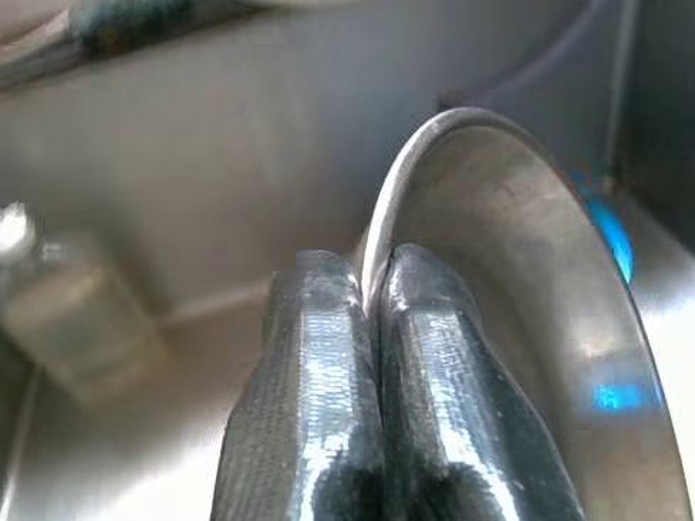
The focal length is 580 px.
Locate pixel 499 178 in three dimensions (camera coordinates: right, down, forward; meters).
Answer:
(0.047, -0.026, 0.176)

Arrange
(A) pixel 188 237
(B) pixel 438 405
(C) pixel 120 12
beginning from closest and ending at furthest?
1. (B) pixel 438 405
2. (C) pixel 120 12
3. (A) pixel 188 237

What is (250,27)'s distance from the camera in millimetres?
335

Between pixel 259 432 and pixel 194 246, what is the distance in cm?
38.4

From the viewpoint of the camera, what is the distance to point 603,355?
20.2cm

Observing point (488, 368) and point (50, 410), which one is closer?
point (488, 368)

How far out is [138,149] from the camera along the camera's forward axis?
36.8cm

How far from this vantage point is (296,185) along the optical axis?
1.356ft

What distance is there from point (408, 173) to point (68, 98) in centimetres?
30.1

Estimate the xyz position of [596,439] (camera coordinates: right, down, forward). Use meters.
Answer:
(0.085, 0.061, 0.199)

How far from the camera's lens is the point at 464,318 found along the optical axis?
0.07 m

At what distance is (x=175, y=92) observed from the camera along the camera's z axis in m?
0.35

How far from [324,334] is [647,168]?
0.42m

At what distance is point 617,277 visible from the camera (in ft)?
0.65

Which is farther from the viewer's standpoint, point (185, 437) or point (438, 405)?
point (185, 437)

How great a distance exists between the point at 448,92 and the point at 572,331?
0.778 feet

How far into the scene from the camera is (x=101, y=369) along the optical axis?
0.41 metres

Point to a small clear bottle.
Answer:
[64, 307]
